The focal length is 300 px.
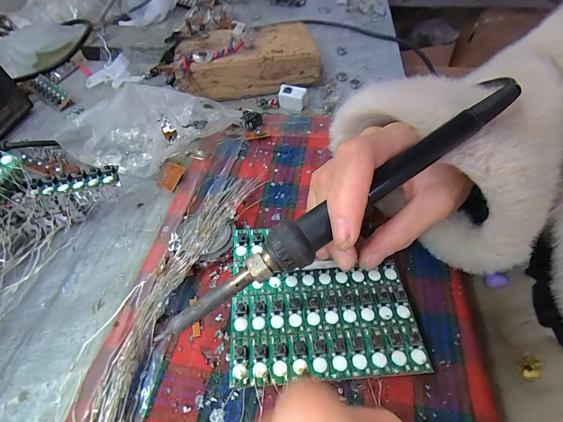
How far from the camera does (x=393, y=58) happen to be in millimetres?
371

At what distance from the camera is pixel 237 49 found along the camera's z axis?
299 millimetres

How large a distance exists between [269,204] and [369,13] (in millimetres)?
415

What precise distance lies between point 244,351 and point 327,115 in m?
0.230

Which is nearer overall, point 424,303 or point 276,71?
point 424,303

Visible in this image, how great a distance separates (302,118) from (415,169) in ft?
0.553

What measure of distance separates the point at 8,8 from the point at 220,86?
0.604m

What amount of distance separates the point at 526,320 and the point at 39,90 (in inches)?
20.18

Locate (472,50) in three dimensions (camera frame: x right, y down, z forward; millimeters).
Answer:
(894, -751, 1415)

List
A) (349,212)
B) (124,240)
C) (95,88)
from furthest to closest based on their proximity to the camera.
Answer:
(95,88) → (124,240) → (349,212)

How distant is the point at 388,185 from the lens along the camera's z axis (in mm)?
144

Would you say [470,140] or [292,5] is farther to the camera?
[292,5]

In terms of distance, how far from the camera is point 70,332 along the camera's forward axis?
173 mm

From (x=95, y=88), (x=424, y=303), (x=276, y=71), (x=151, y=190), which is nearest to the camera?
(x=424, y=303)

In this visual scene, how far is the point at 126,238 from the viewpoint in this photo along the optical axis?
213 mm

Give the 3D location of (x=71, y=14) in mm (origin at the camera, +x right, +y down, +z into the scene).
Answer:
(-300, -281, 431)

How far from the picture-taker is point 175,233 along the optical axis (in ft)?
0.651

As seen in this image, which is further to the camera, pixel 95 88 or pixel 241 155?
pixel 95 88

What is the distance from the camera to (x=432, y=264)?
18.8cm

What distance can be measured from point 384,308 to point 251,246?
83mm

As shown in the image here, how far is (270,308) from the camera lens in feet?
0.529

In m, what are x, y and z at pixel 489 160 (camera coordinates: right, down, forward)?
(0.099, -0.024, 0.144)

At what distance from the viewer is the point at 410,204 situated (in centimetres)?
16.2
